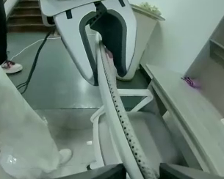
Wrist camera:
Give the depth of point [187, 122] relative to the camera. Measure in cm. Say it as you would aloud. thirty-five centimetres
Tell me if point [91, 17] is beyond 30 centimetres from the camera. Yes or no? no
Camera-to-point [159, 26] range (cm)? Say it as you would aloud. one hundred twenty-two centimetres
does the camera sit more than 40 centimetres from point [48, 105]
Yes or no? yes
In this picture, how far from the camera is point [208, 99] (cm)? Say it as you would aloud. fifty-eight centimetres
